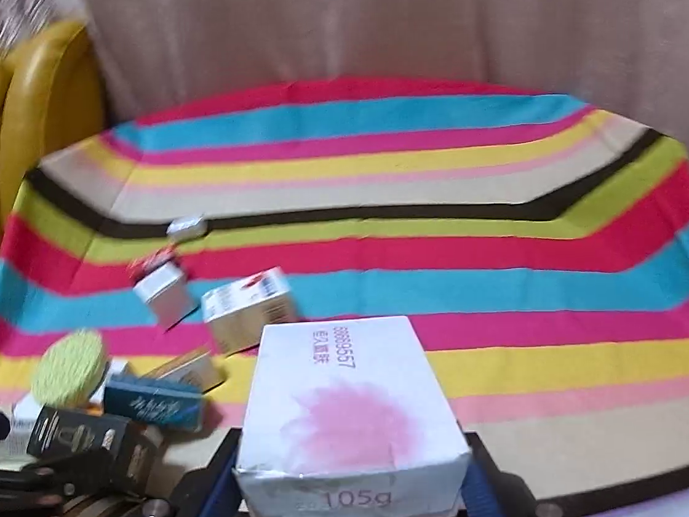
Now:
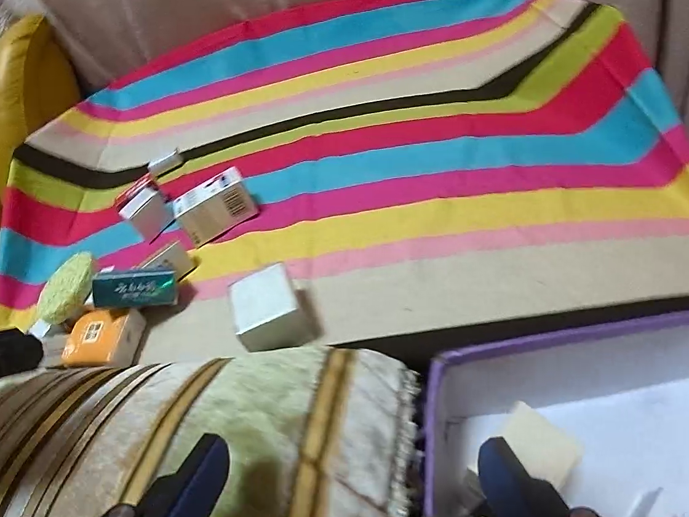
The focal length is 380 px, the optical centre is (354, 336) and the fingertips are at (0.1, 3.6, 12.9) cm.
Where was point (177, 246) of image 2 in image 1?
[205, 357]
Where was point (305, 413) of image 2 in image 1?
out of view
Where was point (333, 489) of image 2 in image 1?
out of view
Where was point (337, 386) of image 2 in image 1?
out of view
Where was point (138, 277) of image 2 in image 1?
[160, 395]
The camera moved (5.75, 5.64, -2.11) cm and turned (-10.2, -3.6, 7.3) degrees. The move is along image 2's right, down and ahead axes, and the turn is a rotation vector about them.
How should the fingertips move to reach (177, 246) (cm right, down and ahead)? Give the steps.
Same point in image 1: (205, 357)
Lens distortion: too large to triangulate
Estimated depth ≈ 28.6 cm
Right of the camera ≈ -14.8 cm
Down from the camera ≈ -7.5 cm
From the fingertips = (right, down, depth) - fingertips = (-14.8, -7.5, 28.6) - (0.1, 3.6, 12.9) = (-14.9, -11.1, 15.7) cm
Would the fingertips close on that exact spot? no
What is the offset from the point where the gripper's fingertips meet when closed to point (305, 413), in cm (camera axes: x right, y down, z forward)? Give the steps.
Same point in image 1: out of view, so can't triangulate
Estimated depth ≈ 15.9 cm
Right of the camera = (x - centre x) × depth / focal length = (305 - 354) × 15.9 / 380 = -2.1 cm
Down from the camera = (y - centre y) × depth / focal length = (413 - 336) × 15.9 / 380 = 3.2 cm
From the fingertips = (right, down, depth) - fingertips = (-2.1, 3.2, 15.9) - (0.1, 3.6, 12.9) = (-2.2, -0.4, 3.0) cm
Would the fingertips close on that exact spot? no
